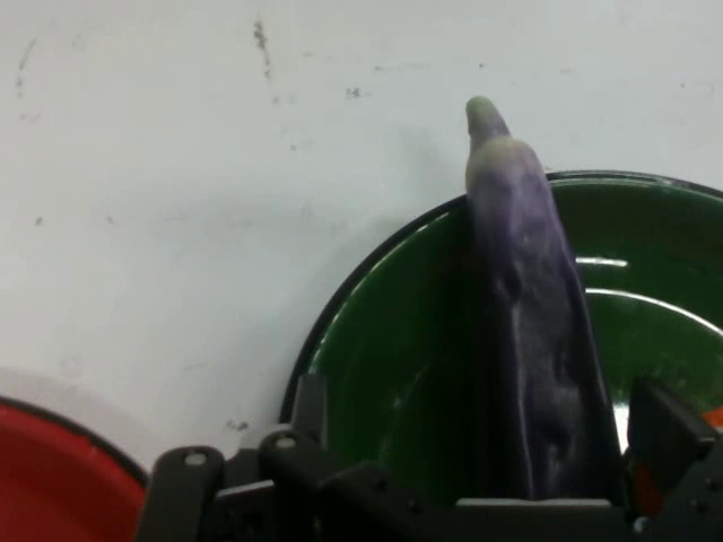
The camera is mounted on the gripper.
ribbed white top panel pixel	Ribbed white top panel not visible
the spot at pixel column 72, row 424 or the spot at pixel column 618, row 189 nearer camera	spot at pixel column 72, row 424
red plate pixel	column 55, row 474
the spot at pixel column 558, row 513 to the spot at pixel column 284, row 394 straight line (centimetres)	15.9
